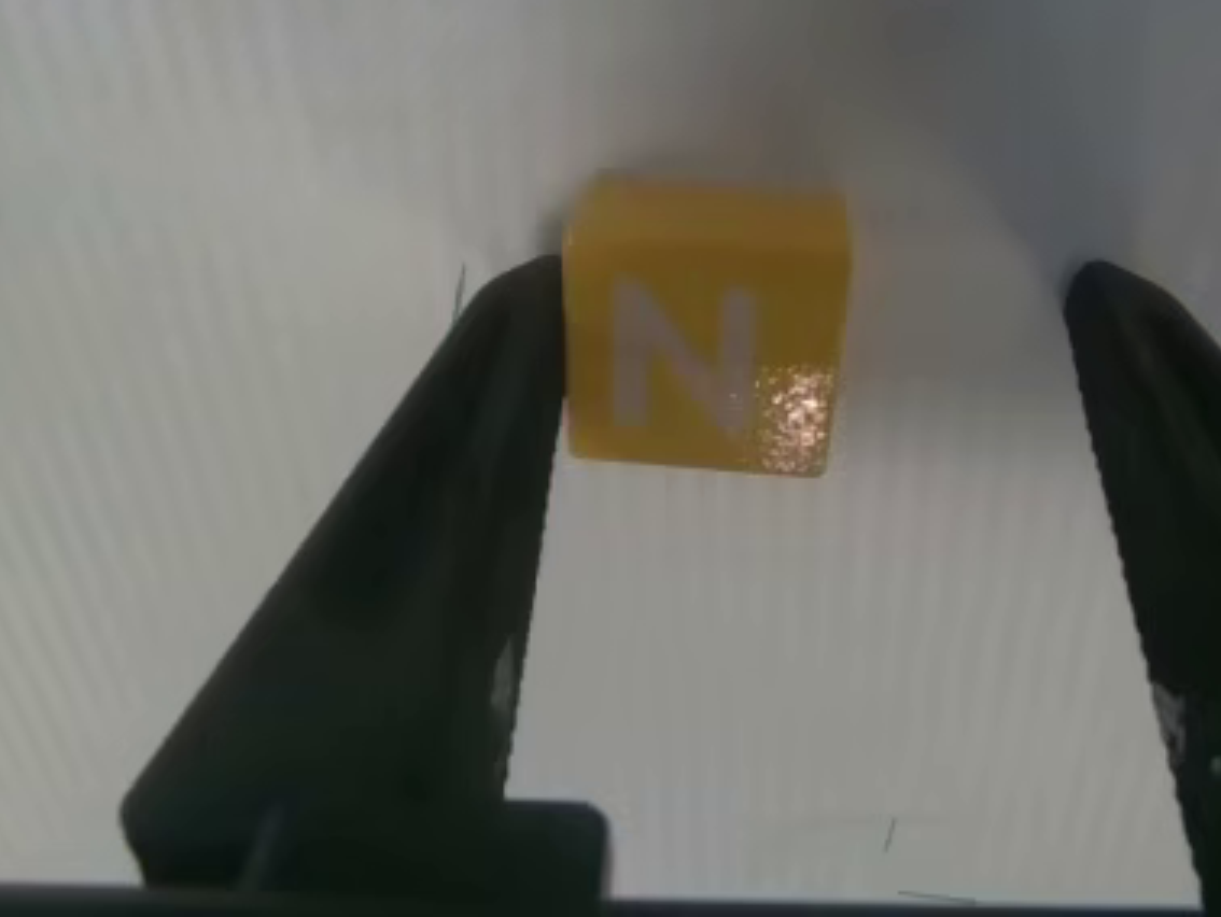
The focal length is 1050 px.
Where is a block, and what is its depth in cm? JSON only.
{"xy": [702, 266], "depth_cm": 11.8}
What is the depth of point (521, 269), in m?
0.122
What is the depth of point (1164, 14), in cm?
10.7
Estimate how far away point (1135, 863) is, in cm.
17.2
